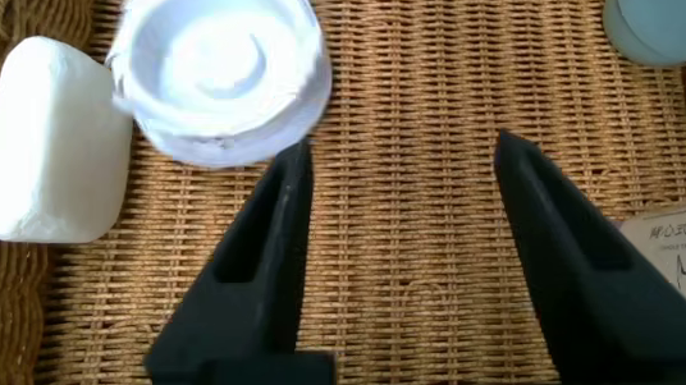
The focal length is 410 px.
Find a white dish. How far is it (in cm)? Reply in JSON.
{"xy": [218, 56], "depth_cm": 20.0}
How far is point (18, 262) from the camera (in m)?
0.17
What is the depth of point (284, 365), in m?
0.06
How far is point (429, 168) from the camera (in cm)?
23.0
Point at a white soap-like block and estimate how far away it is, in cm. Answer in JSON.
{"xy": [51, 138], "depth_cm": 16.1}
